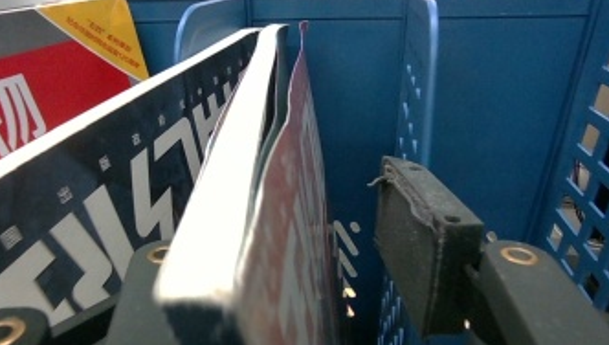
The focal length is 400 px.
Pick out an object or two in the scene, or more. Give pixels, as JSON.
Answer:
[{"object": "dark book", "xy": [197, 219]}]

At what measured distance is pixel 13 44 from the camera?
0.151 metres

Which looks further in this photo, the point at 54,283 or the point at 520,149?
the point at 520,149

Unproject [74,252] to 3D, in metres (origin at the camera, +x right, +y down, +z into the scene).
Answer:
(-0.046, 0.016, 0.077)

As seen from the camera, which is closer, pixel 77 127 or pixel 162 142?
pixel 77 127

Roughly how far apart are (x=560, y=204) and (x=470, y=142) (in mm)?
54

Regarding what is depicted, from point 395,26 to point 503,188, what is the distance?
0.360 ft

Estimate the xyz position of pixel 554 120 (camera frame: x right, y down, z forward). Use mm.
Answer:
(127, -27, 209)

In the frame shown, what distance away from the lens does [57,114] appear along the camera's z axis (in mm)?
170

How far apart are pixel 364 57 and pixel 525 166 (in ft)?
0.349

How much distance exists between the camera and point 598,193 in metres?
0.181

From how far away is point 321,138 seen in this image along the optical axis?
8.98 inches

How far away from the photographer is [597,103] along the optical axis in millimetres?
190

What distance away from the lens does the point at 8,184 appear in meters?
0.063

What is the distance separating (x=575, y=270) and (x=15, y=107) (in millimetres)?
258

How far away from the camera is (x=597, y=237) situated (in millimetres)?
188

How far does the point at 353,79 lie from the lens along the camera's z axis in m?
0.211

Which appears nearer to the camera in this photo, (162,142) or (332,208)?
(162,142)
